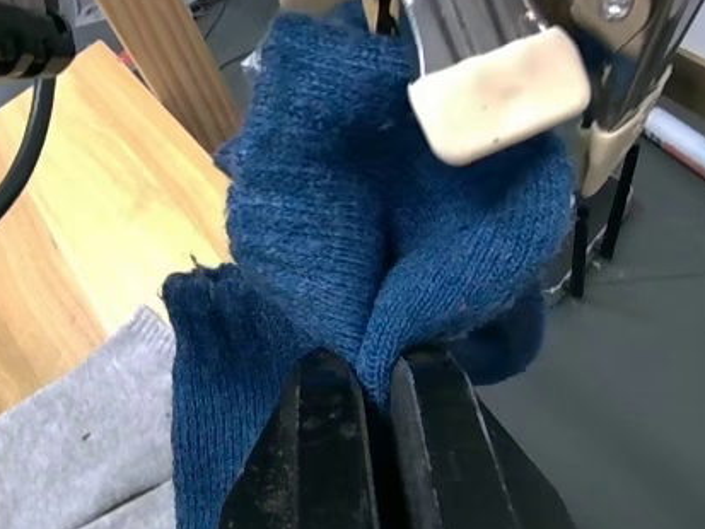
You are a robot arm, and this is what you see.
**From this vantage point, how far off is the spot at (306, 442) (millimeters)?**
70 mm from the camera.

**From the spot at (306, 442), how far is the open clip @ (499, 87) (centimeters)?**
Somewhere around 5.0 cm.

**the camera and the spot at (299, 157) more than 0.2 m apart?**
no

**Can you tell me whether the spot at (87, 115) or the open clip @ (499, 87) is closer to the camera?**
Closer: the open clip @ (499, 87)

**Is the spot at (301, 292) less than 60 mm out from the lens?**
no

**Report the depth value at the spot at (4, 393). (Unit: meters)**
About 0.323 m from the camera.

